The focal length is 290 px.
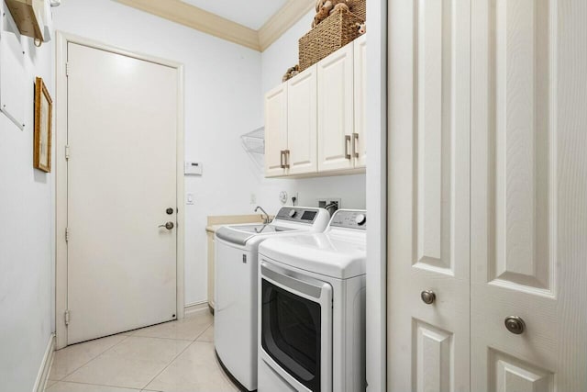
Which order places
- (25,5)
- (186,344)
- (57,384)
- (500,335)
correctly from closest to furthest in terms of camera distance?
(500,335), (25,5), (57,384), (186,344)

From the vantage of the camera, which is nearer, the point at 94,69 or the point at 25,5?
the point at 25,5

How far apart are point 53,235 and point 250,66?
93.8 inches

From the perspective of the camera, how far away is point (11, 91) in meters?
1.09

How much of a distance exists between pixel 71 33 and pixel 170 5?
84cm

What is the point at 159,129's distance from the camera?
2.57 m

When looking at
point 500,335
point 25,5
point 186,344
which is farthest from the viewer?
point 186,344

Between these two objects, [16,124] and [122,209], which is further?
[122,209]

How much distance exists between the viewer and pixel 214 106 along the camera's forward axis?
2.89 m

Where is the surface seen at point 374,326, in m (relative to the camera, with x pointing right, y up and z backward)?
(0.28, -0.46, -1.00)

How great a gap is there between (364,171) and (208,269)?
5.98 ft

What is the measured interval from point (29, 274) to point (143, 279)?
1.14 m

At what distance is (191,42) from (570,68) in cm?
291

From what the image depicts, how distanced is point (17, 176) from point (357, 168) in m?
1.63

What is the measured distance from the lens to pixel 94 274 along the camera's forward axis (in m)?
2.29

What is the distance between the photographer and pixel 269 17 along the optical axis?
2855 millimetres

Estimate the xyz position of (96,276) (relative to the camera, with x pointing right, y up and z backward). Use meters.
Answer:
(-1.58, -0.65, -2.31)

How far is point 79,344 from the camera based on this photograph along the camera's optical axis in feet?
7.25

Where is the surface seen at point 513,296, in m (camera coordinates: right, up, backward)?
(0.54, -0.25, -0.71)

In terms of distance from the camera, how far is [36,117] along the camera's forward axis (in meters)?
1.55

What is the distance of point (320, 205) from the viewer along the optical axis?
2.38 metres

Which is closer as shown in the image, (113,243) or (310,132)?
(310,132)

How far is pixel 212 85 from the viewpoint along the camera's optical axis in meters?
2.88
